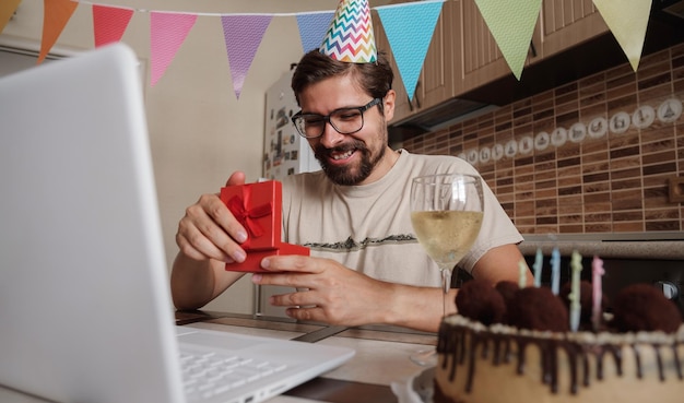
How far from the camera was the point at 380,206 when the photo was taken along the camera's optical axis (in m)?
1.44

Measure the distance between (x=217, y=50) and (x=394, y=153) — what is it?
2.25m

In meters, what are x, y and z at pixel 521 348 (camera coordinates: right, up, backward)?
(0.13, -0.10, -0.34)

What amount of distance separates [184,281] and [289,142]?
1.90 meters

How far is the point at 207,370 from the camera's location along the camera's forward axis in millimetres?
491

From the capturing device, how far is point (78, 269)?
0.32 m

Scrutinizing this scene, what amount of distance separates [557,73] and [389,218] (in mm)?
1202

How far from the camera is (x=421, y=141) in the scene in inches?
125

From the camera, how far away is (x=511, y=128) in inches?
96.7

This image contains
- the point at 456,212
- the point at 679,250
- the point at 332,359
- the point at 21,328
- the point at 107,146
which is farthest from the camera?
the point at 679,250

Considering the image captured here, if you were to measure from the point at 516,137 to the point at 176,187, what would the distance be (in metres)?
2.12

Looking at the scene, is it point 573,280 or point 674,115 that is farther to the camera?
point 674,115

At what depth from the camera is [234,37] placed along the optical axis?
1.70 m

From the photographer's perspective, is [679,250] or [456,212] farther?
[679,250]

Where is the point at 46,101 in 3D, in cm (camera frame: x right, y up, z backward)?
(-19, 6, -31)

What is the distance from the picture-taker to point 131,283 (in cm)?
29

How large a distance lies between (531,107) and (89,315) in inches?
92.7

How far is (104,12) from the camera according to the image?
1.74 metres

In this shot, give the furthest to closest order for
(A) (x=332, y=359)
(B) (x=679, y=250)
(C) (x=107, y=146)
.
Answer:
(B) (x=679, y=250)
(A) (x=332, y=359)
(C) (x=107, y=146)

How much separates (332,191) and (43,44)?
116 centimetres

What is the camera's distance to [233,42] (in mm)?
1700

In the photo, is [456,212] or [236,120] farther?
[236,120]

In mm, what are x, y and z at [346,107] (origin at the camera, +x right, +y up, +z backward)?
(14, 263, -1358)
